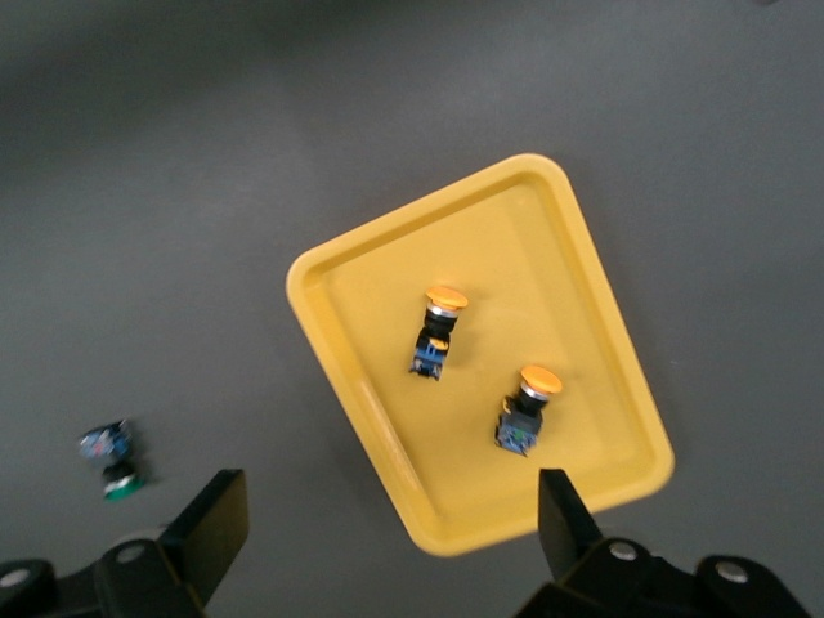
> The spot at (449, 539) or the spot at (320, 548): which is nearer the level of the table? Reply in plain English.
Of the spot at (449, 539) and the spot at (320, 548), the spot at (320, 548) is lower.
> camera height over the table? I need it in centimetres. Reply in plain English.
The lens's height over the table is 46.4cm.
